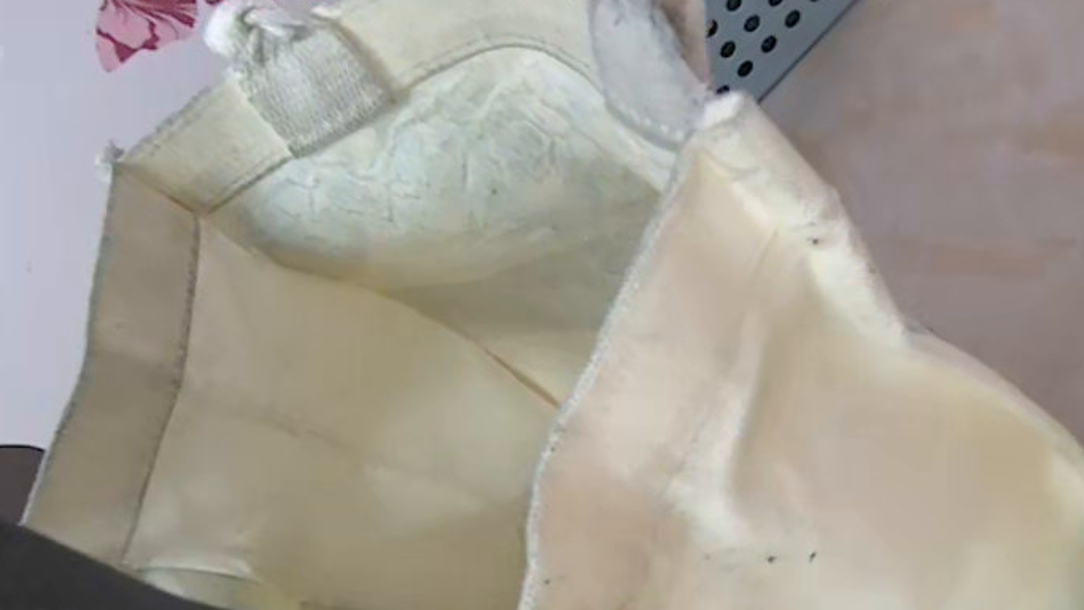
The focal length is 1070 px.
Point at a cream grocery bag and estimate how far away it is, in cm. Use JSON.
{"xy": [488, 440], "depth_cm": 46.0}
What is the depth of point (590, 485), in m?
0.173
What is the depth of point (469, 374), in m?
0.450
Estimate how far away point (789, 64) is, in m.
0.510
